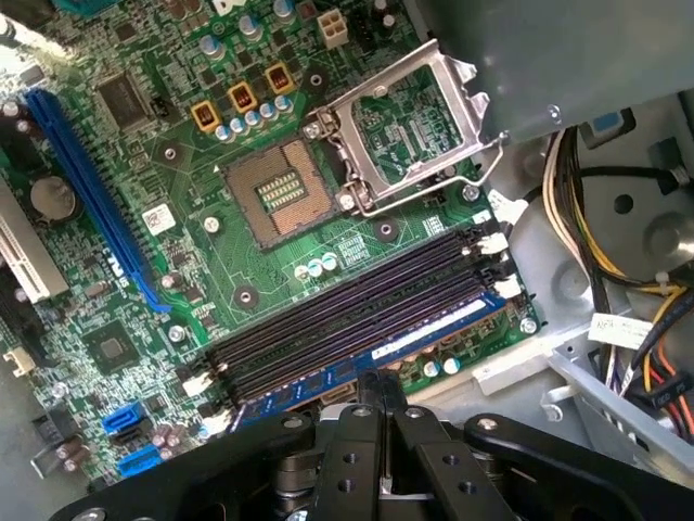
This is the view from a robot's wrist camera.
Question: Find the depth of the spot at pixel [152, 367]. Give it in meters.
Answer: Around 0.215m

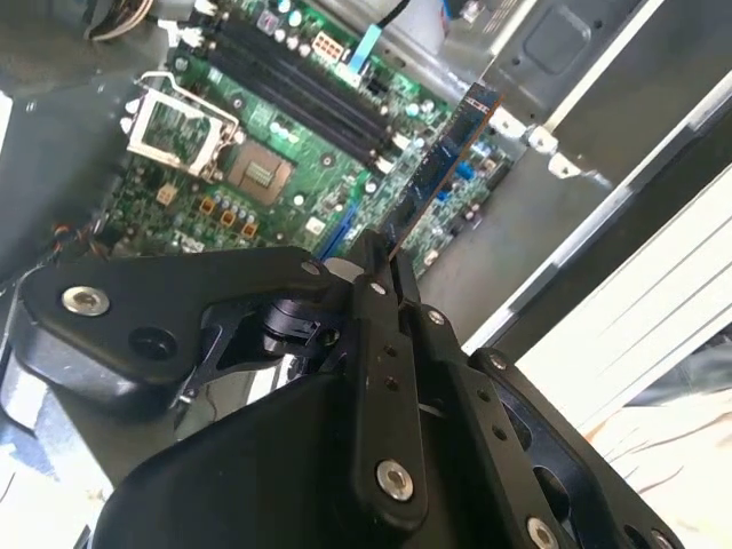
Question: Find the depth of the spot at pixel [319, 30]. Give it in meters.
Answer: Around 0.298m

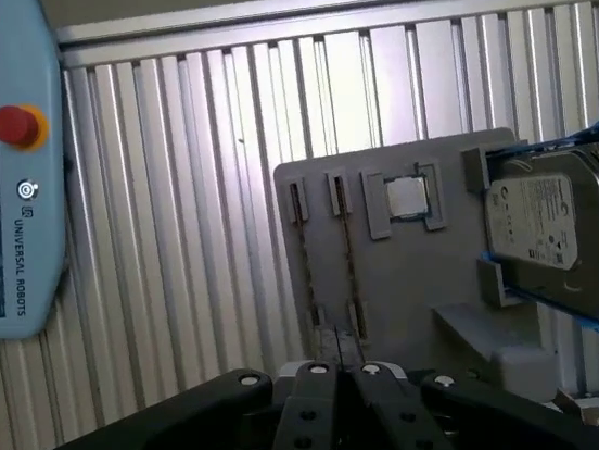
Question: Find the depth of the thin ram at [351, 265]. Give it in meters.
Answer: Around 0.365m

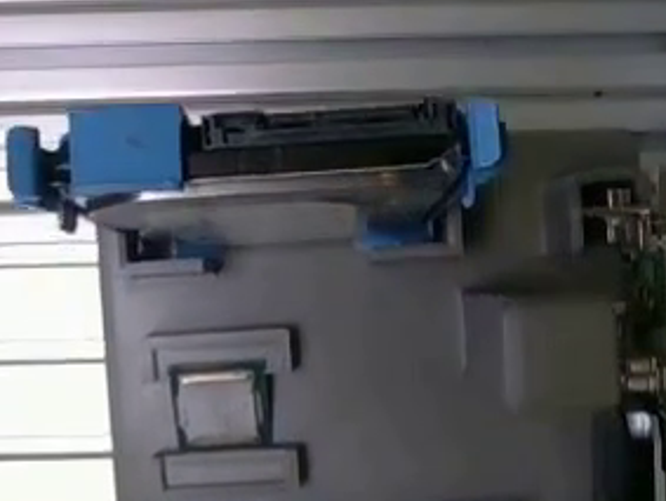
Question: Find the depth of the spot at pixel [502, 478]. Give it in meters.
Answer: Around 0.365m

